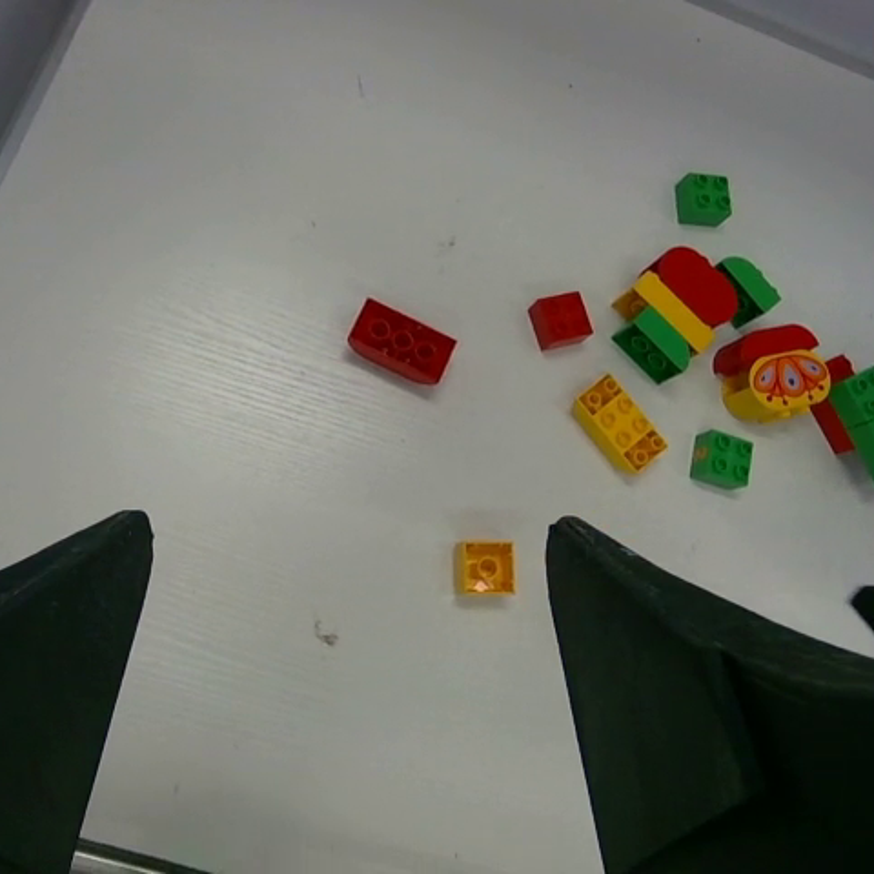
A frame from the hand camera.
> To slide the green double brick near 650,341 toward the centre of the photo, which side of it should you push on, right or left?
right
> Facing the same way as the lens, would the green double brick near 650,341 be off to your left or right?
right
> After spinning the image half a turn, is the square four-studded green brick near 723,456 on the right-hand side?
no
